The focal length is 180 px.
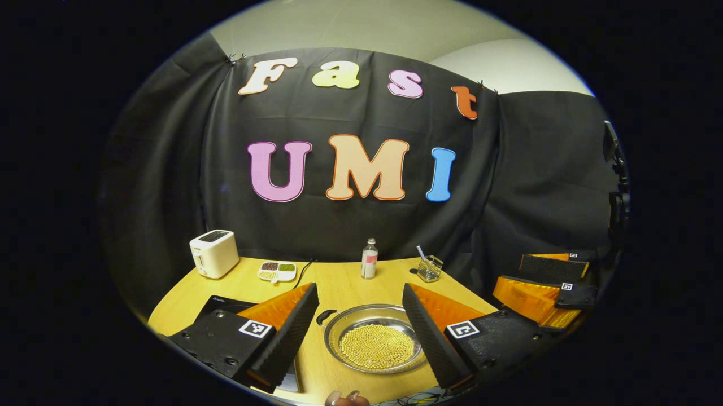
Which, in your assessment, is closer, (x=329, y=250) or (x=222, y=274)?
(x=222, y=274)

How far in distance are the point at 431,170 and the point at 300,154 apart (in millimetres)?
604

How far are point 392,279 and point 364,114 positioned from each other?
0.811 m

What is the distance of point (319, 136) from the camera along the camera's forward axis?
2.279ft

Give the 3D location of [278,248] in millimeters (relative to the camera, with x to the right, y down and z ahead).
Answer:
(-399, 222, 782)

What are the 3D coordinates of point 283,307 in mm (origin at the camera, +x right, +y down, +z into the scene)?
(-55, 80, 100)

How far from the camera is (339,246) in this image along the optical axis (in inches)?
32.41

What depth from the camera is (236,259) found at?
2.066 ft

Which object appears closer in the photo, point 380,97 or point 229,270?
point 229,270

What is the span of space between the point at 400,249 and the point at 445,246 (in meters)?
0.284

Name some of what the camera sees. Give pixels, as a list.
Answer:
- pot (375, 345)

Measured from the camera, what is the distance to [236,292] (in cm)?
44.1

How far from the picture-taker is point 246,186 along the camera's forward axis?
2.289 feet

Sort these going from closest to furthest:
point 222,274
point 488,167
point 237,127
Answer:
point 222,274, point 237,127, point 488,167

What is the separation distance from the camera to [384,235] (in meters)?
0.849

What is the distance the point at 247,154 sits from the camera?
26.20 inches

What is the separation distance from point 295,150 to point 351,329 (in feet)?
2.477

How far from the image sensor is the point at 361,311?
0.393 metres
